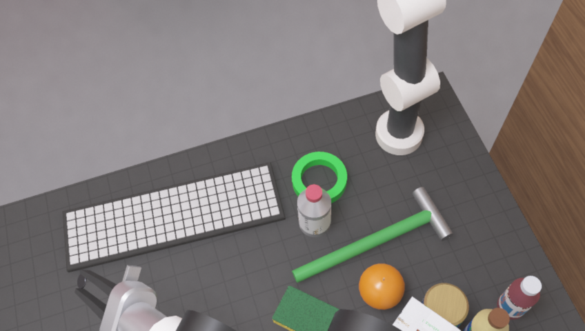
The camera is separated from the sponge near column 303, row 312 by 4 feet.
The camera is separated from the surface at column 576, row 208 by 5 feet.
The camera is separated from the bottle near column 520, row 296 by 3 feet.
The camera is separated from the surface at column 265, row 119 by 8 feet.
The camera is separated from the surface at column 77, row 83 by 8 feet.
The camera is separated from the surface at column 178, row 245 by 4 feet.
